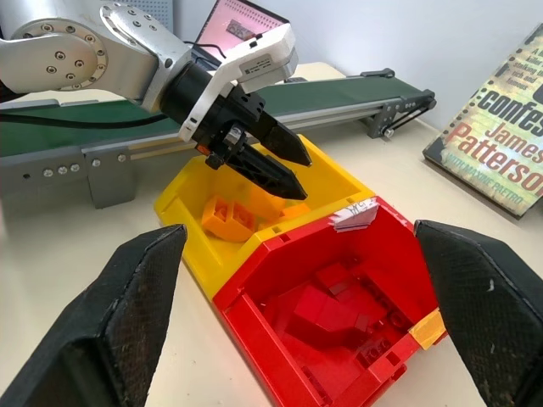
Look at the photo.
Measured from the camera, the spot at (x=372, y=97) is 21.5 inches away.
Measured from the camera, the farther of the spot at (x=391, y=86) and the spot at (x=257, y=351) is the spot at (x=391, y=86).
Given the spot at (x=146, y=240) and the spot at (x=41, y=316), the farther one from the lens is the spot at (x=41, y=316).
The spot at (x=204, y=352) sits 9.8 inches from the camera.
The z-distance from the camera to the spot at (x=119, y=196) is 13.6 inches.
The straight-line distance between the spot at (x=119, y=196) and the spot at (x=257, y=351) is 8.6 inches.
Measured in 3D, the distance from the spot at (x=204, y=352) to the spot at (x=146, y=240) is 7.8 inches.
